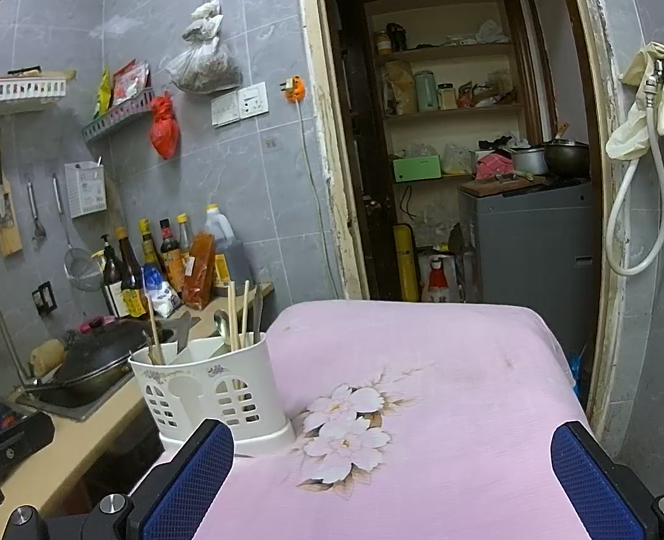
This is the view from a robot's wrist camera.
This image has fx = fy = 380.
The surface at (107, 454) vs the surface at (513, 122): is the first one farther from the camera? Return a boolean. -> false
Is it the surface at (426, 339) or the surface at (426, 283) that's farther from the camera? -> surface at (426, 283)
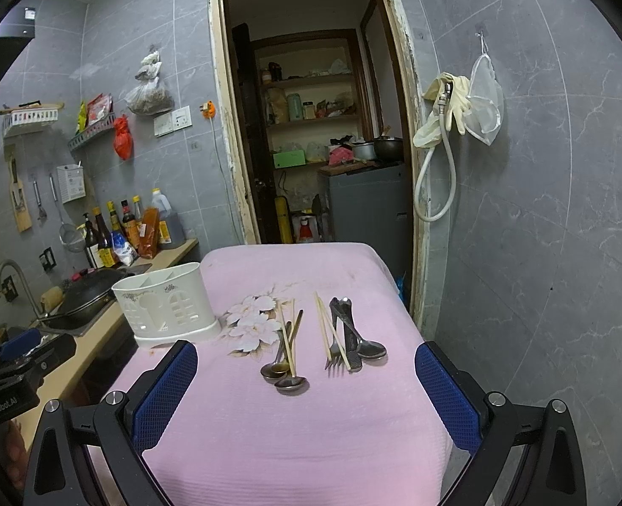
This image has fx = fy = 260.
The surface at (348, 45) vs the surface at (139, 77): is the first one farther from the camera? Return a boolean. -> true
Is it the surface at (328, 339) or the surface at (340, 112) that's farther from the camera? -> surface at (340, 112)
